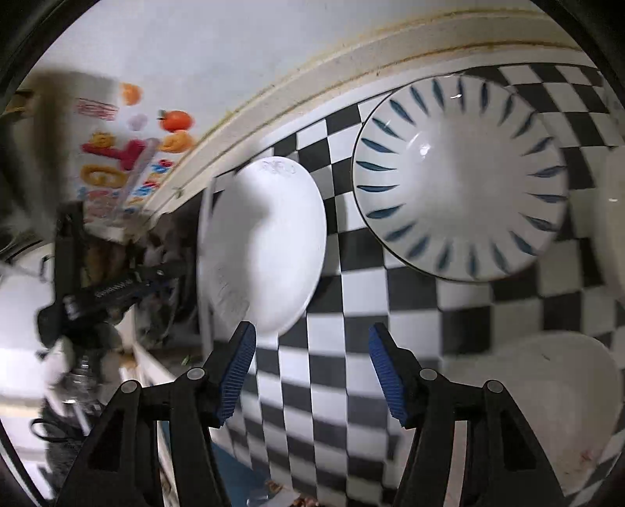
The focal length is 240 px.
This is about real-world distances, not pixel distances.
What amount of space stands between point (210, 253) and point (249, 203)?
0.289 ft

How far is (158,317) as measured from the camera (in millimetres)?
418

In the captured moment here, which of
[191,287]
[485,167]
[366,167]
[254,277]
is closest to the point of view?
[485,167]

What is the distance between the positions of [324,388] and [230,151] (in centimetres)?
37.6

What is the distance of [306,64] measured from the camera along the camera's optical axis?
20.8 cm

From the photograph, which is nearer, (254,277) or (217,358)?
(217,358)

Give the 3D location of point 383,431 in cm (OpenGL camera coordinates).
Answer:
(6.5, -15.0, -17.3)

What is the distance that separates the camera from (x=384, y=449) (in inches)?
6.64

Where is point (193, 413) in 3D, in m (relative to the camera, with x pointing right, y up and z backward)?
(-0.035, -0.044, -0.055)

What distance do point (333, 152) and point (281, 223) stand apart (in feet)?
0.318

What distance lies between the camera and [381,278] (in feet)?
0.631

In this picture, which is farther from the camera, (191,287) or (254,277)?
(191,287)

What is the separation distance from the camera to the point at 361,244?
8.11 inches

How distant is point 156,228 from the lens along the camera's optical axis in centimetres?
42.7

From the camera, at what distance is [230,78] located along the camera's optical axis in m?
0.219

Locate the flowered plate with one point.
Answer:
(547, 398)

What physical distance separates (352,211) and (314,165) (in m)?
0.075

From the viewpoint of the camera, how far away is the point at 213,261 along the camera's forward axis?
314 mm
